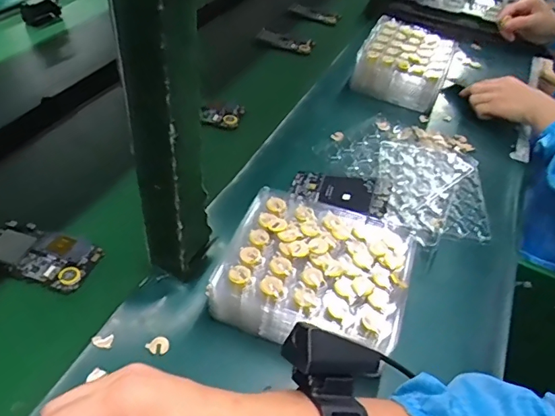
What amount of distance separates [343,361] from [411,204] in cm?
31.9

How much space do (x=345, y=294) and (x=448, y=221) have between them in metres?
0.230

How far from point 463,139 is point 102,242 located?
0.547 m

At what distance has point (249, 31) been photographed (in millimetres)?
1325

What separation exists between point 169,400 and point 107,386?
37 mm

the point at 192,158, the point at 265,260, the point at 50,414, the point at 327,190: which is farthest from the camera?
the point at 327,190

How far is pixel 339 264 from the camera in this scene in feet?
1.494

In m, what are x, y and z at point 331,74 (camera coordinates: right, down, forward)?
(0.088, -0.220, 0.784)

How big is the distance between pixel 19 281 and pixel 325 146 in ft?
1.381

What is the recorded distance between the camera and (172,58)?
12.84 inches

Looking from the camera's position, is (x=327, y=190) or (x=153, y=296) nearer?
(x=153, y=296)

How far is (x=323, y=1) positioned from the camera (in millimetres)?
1246

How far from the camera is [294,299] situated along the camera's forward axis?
0.425 meters

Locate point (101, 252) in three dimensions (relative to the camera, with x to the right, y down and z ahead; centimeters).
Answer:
(-19.5, 4.9, 52.8)

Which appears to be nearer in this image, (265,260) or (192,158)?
(192,158)

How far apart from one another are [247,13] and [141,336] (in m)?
1.125

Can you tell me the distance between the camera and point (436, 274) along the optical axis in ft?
1.769

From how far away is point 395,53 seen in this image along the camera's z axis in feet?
2.559

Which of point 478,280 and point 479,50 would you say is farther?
point 479,50

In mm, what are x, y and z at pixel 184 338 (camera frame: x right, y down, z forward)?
(-88, 124, 452)

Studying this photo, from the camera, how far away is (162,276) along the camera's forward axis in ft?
1.589

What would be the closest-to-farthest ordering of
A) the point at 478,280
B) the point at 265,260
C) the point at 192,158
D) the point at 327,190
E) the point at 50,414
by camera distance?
the point at 50,414
the point at 192,158
the point at 265,260
the point at 478,280
the point at 327,190

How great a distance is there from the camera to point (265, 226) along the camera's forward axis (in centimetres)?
48.0
